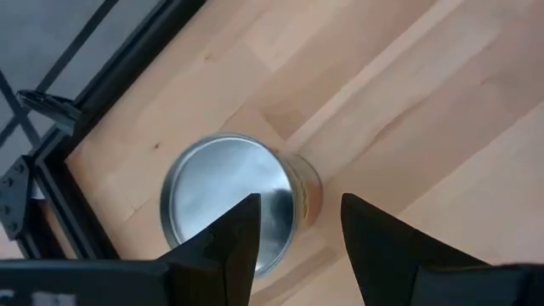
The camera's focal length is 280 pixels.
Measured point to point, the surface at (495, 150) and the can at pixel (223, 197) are 17.4 cm apart.
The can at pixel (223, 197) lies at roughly 13.2 cm from the camera.
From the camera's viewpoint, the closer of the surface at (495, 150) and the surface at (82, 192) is the surface at (495, 150).
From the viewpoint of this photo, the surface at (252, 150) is 12.8 cm away.
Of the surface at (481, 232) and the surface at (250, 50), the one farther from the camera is the surface at (250, 50).
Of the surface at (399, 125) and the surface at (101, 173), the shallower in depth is the surface at (399, 125).
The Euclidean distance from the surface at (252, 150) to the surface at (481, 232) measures 15.8 cm.
